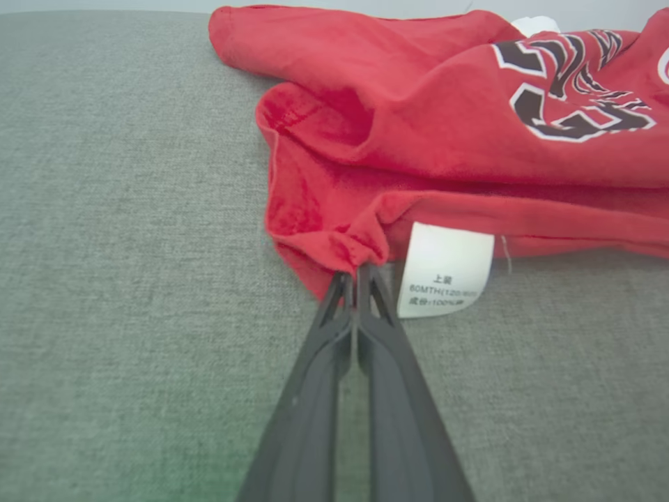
### Tell me how far it is between the garment at (461, 139) and the spot at pixel (483, 109).
1.4 cm

### Please tell me whether the spot at pixel (28, 167) or the white care label at (444, 268) is farther from the camera.
the spot at pixel (28, 167)

### For this image, determine the depth of the garment at (461, 139).
12.8 cm

### Say the depth of the spot at pixel (60, 97).
18.3 cm

### Range to the spot at pixel (254, 152)?
16.0 cm

